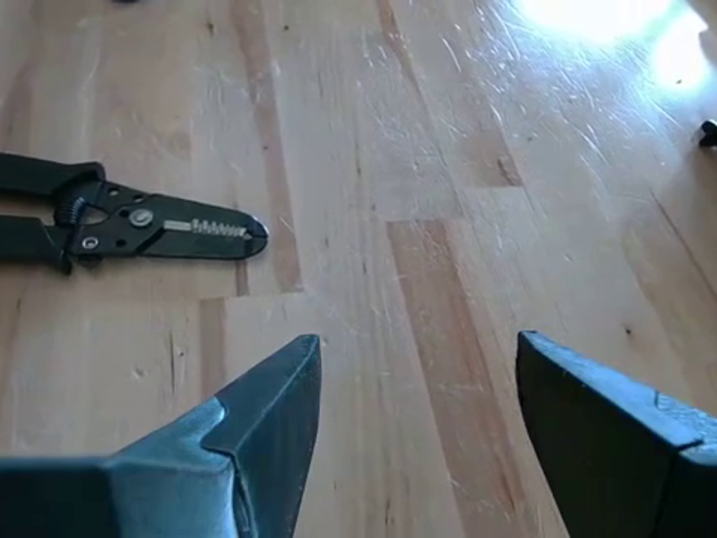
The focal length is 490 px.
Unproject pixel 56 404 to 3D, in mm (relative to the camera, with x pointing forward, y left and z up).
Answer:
(168, 103, -46)

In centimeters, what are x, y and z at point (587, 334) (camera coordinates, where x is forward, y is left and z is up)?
(22.7, -11.0, -3.1)

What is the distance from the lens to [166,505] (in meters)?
0.04

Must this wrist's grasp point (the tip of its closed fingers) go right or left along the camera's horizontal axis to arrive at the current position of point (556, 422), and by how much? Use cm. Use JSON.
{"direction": "right", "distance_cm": 2.0}

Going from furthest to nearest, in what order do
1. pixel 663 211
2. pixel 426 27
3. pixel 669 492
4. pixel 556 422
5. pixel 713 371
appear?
pixel 426 27 > pixel 663 211 > pixel 713 371 > pixel 556 422 > pixel 669 492

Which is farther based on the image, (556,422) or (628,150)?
(628,150)

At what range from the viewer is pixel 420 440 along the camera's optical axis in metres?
0.19

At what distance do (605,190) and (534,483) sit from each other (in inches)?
7.03

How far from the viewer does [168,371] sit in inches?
7.14

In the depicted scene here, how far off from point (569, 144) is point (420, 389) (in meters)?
0.19

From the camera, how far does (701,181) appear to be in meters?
0.30

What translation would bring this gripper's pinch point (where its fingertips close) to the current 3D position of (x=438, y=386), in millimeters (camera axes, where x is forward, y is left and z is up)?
(90, -18, -29)

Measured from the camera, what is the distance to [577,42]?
1.176 ft

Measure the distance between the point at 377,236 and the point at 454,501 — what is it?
0.12 metres

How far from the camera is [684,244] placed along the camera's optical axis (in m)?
0.27

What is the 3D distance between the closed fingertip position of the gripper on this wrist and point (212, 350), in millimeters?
107

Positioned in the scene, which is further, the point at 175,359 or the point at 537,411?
the point at 175,359

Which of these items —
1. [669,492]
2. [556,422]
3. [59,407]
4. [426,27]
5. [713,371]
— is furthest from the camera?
[426,27]

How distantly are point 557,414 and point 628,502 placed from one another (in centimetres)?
2.0

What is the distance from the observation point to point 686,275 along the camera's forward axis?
0.851ft

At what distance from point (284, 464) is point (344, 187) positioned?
18.0cm

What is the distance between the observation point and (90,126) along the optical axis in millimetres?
231

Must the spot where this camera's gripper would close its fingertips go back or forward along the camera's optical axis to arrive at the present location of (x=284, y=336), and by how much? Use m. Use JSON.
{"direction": "forward", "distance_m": 0.088}

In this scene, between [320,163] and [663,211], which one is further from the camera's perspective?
[663,211]

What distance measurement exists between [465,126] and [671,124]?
0.16 m

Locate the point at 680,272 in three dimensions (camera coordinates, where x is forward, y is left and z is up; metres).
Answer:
(0.259, -0.178, -0.002)

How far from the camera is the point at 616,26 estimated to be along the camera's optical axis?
1.256 ft
